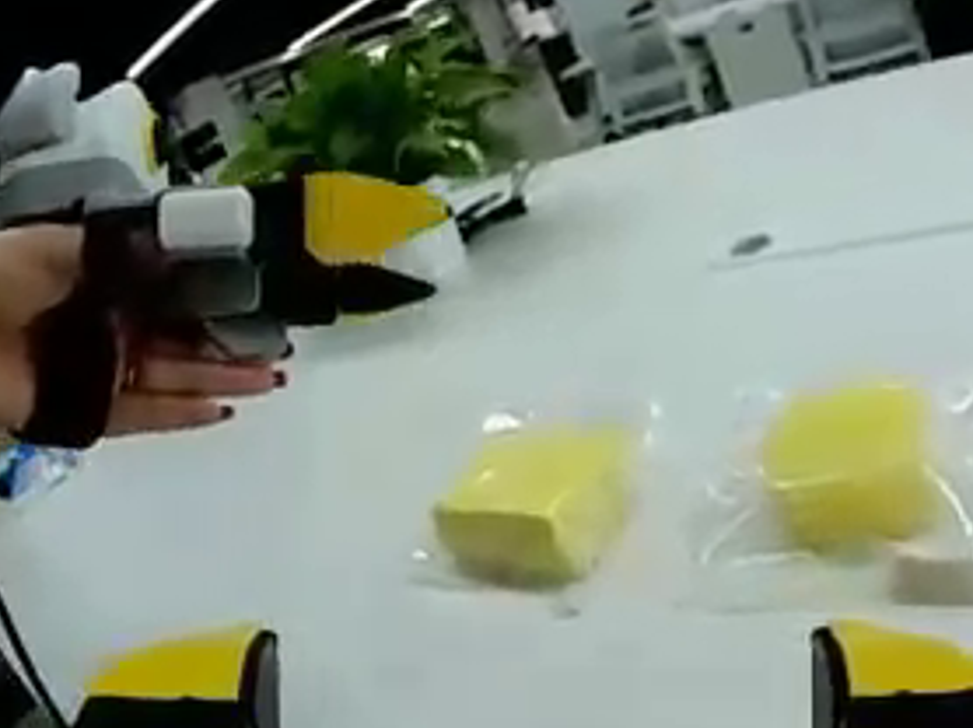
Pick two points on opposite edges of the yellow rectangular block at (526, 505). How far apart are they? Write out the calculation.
Actual size: about 10.3 cm
Edge pixels: (435, 505), (631, 505)
Size in the image = 631 - 435 = 196 px
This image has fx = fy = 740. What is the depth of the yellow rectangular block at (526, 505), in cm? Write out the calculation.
Distance from the camera = focal length * actual size / size in the image = 740 * 10.3 / 196 = 38.9 cm
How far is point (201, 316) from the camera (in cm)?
25.2
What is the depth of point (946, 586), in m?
0.24
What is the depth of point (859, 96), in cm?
94.8
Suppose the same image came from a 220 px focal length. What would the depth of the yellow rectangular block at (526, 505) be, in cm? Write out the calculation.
Distance from the camera = focal length * actual size / size in the image = 220 * 10.3 / 196 = 11.6 cm
